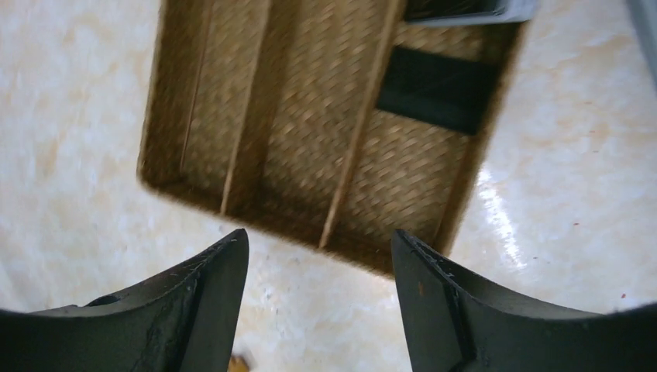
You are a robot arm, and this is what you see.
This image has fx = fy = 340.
(1) Along the viewing direction, how far away is point x=27, y=41? Answer in a sentence.
Solution: The distance between the lens and point x=27, y=41 is 350 mm.
(2) Along the viewing direction, how far away is point x=229, y=218? Answer in a sentence.
Solution: The distance between the lens and point x=229, y=218 is 266 mm.
(3) Along the viewing direction, how far away is point x=184, y=194? Answer in a sentence.
Solution: The distance between the lens and point x=184, y=194 is 295 mm.
(4) Along the viewing direction, how far away is point x=155, y=25? Answer in a sentence.
Solution: The distance between the lens and point x=155, y=25 is 317 mm.
(5) Along the viewing direction, how far away is point x=313, y=187? Answer in a sentence.
Solution: The distance between the lens and point x=313, y=187 is 308 mm.
(6) Along the viewing direction, how far away is point x=180, y=103? Answer in a sentence.
Solution: The distance between the lens and point x=180, y=103 is 303 mm.
(7) Quick one: depth of point x=428, y=311? Answer in a sentence.
Solution: The distance between the lens and point x=428, y=311 is 97 mm.
(8) How far is point x=229, y=218 from point x=184, y=194? Answer in a sentence.
Solution: Point x=229, y=218 and point x=184, y=194 sit about 60 mm from each other.
